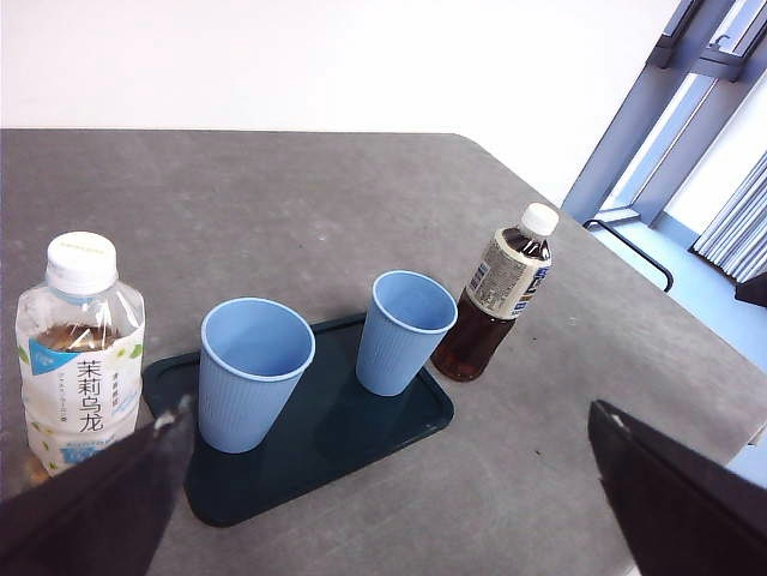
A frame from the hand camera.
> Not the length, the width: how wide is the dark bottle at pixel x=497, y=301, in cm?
6.2 centimetres.
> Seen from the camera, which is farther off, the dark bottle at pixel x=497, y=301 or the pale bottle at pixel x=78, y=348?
The dark bottle.
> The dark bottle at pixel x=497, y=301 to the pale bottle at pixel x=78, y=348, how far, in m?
0.379 metres.
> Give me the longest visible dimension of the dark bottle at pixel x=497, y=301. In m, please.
0.213 metres.
